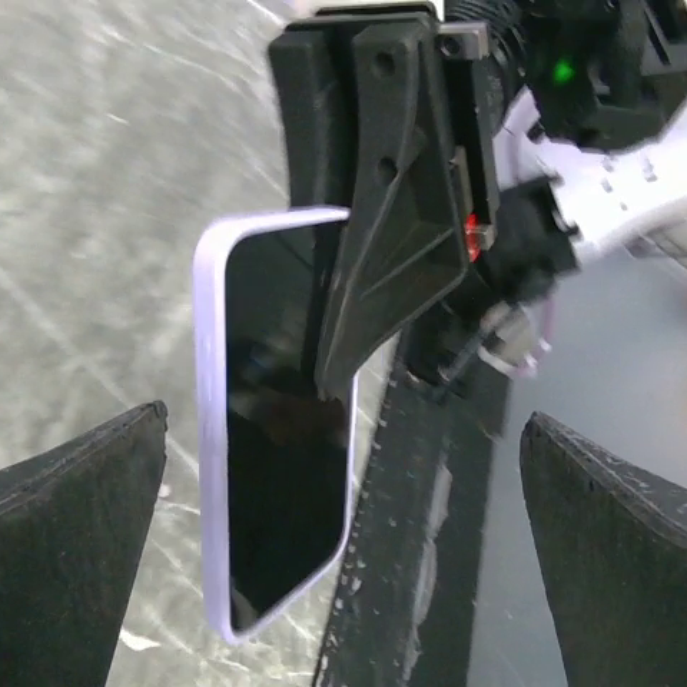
Query: How far must I translate sideways so my jaws align with the lavender phone case at [211, 430]?
Result: Left by 0.041 m.
Query: What's the approach-axis offset to the lavender phone case at [211, 430] from the fingertips?
Result: 0.016 m.
